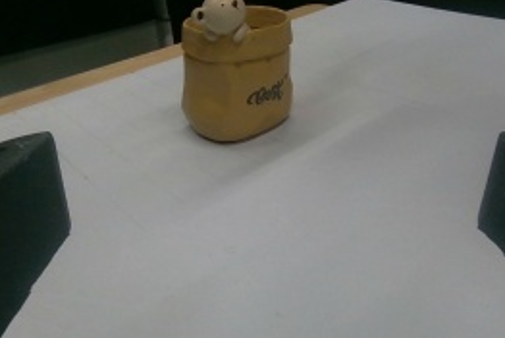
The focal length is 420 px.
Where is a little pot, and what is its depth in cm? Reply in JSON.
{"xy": [238, 72], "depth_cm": 27.6}
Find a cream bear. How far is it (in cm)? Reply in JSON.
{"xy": [218, 14], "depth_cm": 24.9}
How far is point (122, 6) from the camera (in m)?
1.746
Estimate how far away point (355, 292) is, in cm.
19.0
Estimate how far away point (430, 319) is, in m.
0.176
